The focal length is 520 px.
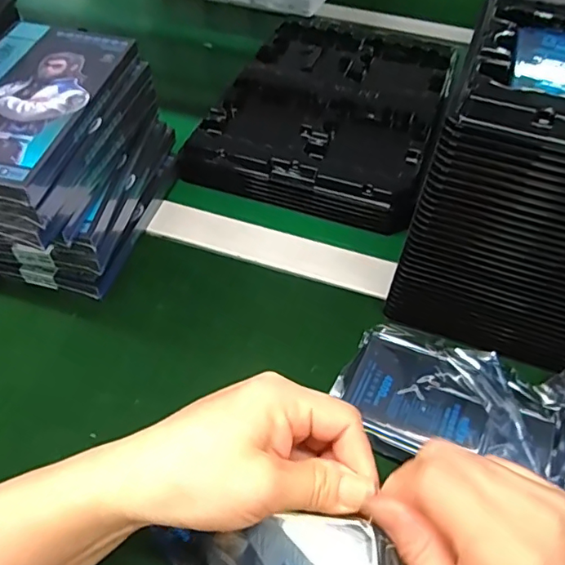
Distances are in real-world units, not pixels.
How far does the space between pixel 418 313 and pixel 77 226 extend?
24.7 cm

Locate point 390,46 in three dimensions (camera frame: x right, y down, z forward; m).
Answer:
(0.128, -0.280, 0.615)

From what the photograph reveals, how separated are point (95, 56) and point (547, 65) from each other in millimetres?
296

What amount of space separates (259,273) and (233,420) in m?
0.22

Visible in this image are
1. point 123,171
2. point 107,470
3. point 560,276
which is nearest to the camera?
point 107,470

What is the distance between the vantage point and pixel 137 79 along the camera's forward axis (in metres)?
0.39

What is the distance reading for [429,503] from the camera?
7.71 inches

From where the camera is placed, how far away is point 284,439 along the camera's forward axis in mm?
233

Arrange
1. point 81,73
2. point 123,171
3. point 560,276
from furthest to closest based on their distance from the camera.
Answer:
point 123,171, point 81,73, point 560,276

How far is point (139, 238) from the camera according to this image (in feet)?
1.45

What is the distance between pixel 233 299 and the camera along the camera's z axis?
16.16 inches

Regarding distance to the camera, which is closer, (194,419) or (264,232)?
(194,419)

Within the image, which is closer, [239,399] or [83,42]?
[239,399]

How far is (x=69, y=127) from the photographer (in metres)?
0.32

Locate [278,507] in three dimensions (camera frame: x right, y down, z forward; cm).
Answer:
(-0.2, 9.4, 21.7)

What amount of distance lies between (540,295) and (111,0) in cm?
73.3

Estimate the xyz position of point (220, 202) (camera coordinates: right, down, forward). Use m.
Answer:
(-0.060, -0.077, 0.498)

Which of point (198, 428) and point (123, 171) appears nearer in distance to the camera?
point (198, 428)

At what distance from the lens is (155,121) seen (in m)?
0.45

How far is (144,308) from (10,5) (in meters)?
0.26

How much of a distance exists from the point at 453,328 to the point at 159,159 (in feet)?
0.95

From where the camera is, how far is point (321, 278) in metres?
0.43

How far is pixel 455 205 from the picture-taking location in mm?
315
